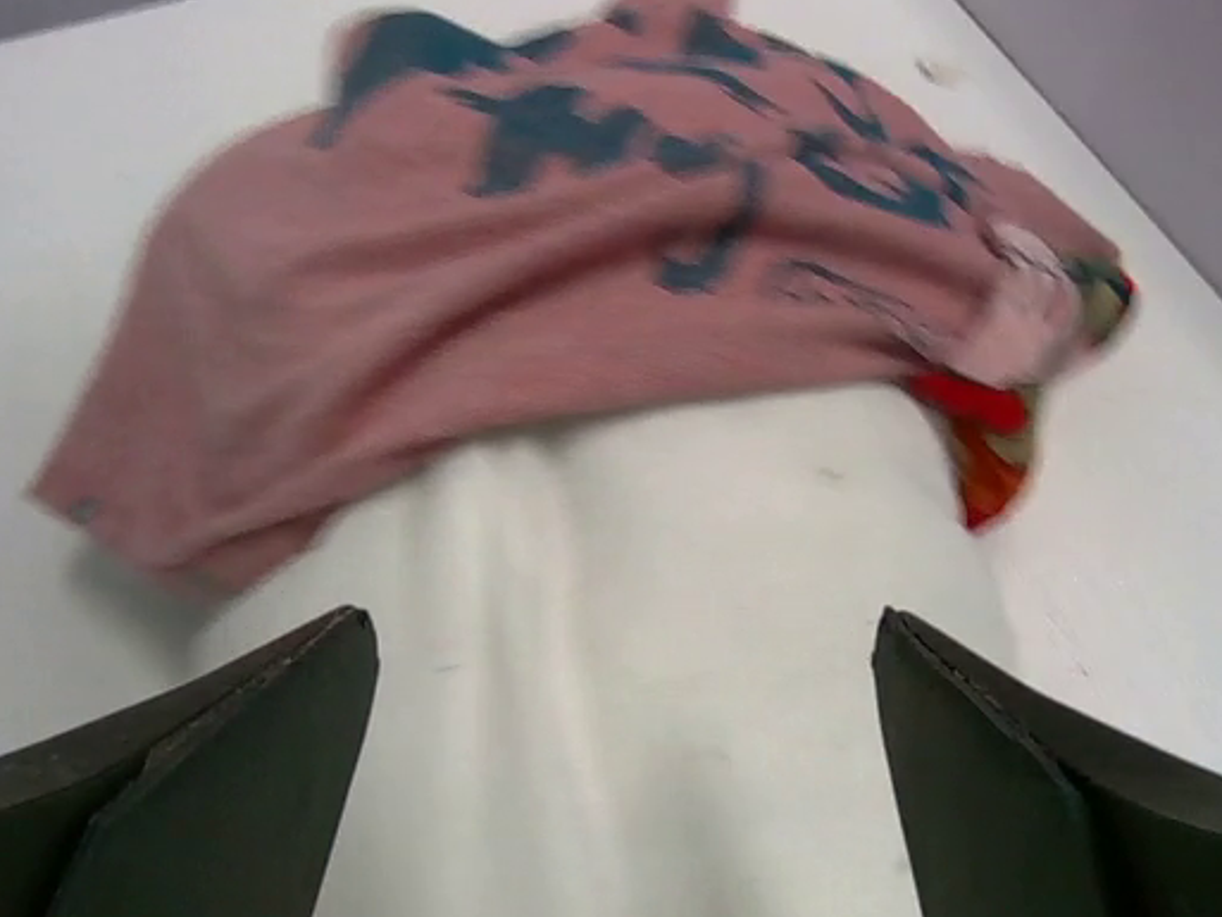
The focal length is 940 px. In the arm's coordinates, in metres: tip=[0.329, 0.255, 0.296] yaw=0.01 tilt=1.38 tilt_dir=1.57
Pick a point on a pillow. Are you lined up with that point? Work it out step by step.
Pillow: at (615, 753)
Spot straight below the gripper: (616, 785)
Offset right in the picture ≈ 0.000 m
Offset up in the picture ≈ 0.008 m
Picture right, in the arm's axes = (cos(yaw), sin(yaw)) = (cos(0.01), sin(0.01)) = (1.000, 0.010)
Picture up, in the arm's axes = (-sin(yaw), cos(yaw)) = (-0.010, 1.000)
Move = offset right × picture right + offset up × picture up = 0.000 × (1.000, 0.010) + 0.008 × (-0.010, 1.000) = (0.000, 0.008) m
New position = tip + move = (0.329, 0.255) + (0.000, 0.008) = (0.329, 0.263) m
Length of the move = √(0.000² + 0.008²) = 0.008 m
Lined up (within 0.02 m)? 0.008 < 0.02, so yes
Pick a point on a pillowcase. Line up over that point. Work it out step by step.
Pillowcase: at (494, 253)
Spot straight below the gripper: (616, 785)
Offset right in the picture ≈ -0.044 m
Offset up in the picture ≈ 0.165 m
Picture right, in the arm's axes = (cos(yaw), sin(yaw)) = (cos(0.01), sin(0.01)) = (1.000, 0.010)
Picture up, in the arm's axes = (-sin(yaw), cos(yaw)) = (-0.010, 1.000)
Move = offset right × picture right + offset up × picture up = -0.044 × (1.000, 0.010) + 0.165 × (-0.010, 1.000) = (-0.046, 0.165) m
New position = tip + move = (0.329, 0.255) + (-0.046, 0.165) = (0.283, 0.420) m
Length of the move = √((-0.046)² + 0.165²) = 0.171 m
Lined up already (within 0.02 m)? 0.171 ≥ 0.02, so no
